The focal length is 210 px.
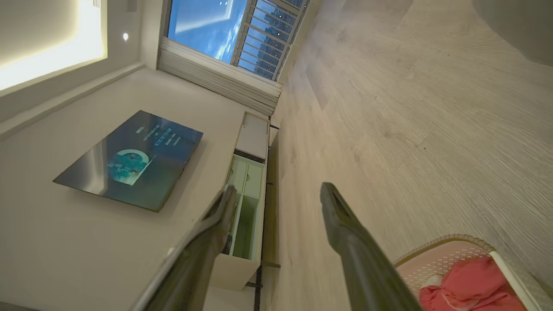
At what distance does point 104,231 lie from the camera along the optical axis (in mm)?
1403

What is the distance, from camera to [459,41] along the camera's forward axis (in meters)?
0.663

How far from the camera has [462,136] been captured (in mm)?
566

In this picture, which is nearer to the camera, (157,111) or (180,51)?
(157,111)

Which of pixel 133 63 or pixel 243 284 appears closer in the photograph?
pixel 243 284

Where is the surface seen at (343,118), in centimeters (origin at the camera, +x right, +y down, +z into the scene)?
(39.6, -22.0, 126.0)

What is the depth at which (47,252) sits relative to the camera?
118.8 centimetres

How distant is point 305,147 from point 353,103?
591mm

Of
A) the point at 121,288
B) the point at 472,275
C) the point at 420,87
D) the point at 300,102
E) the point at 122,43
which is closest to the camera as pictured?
the point at 472,275

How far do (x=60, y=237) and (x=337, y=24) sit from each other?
2665 millimetres

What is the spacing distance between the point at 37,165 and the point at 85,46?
5.949 feet

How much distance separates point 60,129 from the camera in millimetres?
1949

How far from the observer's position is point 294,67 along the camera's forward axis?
131.25 inches

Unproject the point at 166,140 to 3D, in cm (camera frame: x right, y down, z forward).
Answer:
(-112.8, -15.5, 219.9)

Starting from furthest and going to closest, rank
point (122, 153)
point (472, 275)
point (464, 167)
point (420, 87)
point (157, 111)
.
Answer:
point (157, 111) > point (122, 153) > point (420, 87) > point (464, 167) > point (472, 275)

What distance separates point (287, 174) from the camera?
190.1 cm

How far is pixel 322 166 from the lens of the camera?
1297 millimetres

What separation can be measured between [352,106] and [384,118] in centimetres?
32.0

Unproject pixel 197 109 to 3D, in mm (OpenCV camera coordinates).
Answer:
(-1130, -667, 3093)

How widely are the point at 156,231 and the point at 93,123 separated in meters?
1.466

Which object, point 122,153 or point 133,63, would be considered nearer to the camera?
point 122,153

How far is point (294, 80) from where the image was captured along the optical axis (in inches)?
117.48

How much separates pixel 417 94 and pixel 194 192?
178.8 centimetres
